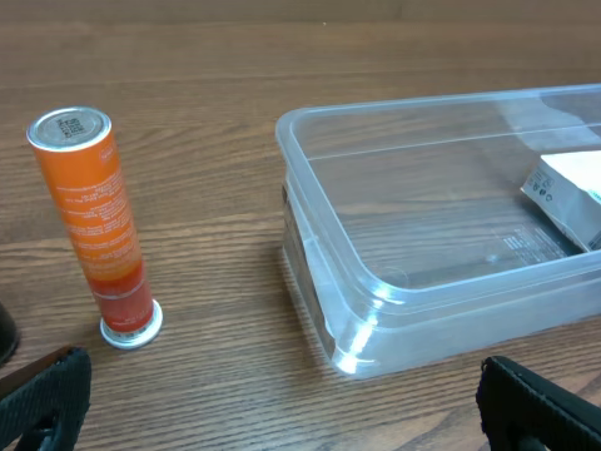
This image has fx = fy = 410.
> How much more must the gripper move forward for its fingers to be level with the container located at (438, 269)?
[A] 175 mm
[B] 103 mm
A
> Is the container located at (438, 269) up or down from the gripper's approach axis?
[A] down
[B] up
A
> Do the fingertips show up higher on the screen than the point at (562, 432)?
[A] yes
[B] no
A
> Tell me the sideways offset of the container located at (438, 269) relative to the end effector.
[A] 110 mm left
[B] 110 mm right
B
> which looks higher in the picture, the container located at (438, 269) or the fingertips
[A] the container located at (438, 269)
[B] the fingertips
A
